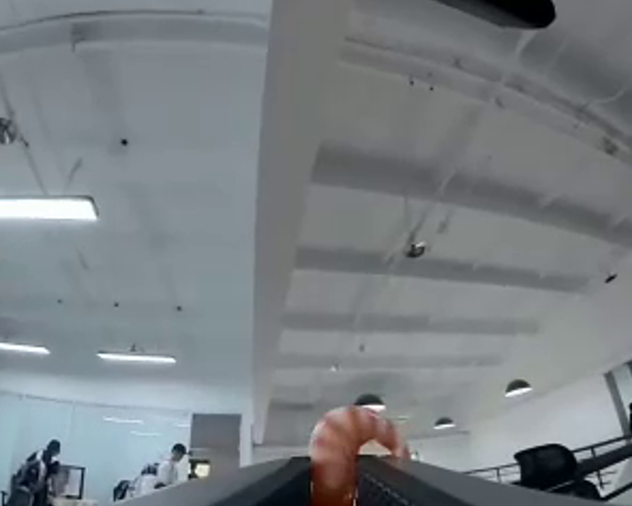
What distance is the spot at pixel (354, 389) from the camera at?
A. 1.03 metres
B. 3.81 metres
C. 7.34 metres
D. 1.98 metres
C
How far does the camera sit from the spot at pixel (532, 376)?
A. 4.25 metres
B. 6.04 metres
B
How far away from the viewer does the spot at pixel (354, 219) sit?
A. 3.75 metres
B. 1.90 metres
A
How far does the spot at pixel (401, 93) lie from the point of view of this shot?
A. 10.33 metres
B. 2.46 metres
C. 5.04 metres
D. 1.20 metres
B
